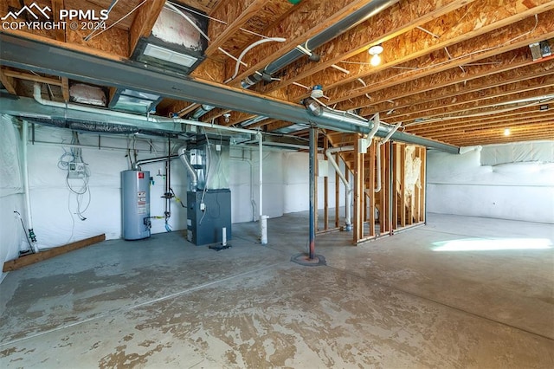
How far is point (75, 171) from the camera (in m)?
4.473
